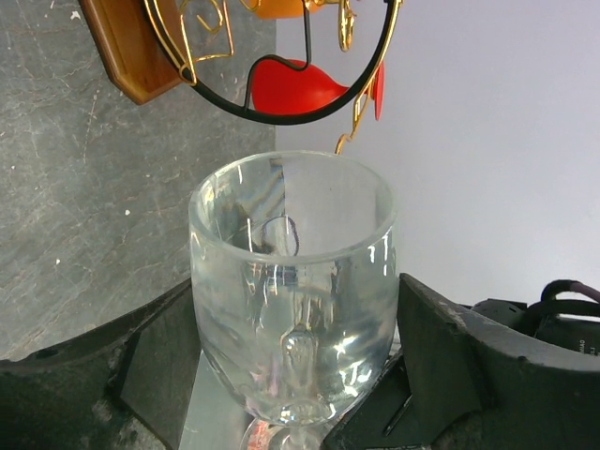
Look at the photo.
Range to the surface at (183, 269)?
549 millimetres
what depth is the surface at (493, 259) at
804 millimetres
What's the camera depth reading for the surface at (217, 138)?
598 millimetres
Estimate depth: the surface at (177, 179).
512 millimetres
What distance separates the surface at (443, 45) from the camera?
719 millimetres
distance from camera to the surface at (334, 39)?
777 millimetres
